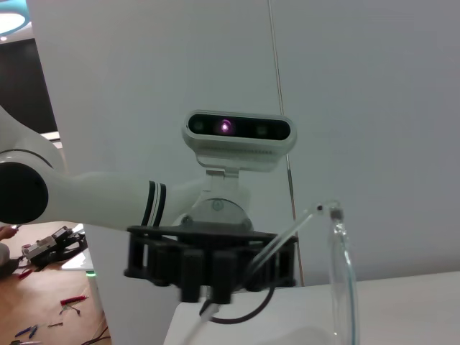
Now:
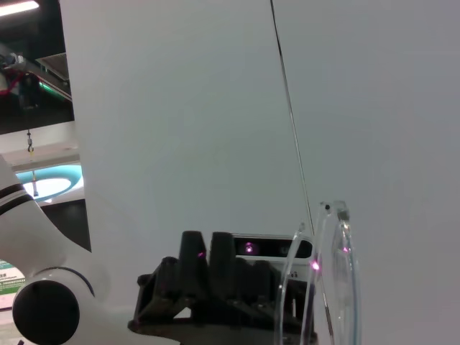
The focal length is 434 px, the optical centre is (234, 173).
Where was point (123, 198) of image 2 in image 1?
[81, 58]
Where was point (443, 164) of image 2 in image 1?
[417, 28]
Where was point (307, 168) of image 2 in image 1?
[278, 29]
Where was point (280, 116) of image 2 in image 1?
out of view
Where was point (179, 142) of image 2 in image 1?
out of view
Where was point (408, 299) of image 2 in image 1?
[364, 161]
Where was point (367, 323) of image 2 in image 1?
[324, 182]
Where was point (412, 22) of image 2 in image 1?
out of view
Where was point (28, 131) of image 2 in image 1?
out of view
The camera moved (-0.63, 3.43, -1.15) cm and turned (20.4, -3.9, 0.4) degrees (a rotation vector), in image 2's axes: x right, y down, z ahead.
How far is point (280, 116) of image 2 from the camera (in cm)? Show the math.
Match in image 1: out of view, so can't triangulate
Depth ≈ 73.7 cm
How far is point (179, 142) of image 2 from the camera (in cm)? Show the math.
Match in image 1: out of view, so can't triangulate
Depth ≈ 76.2 cm
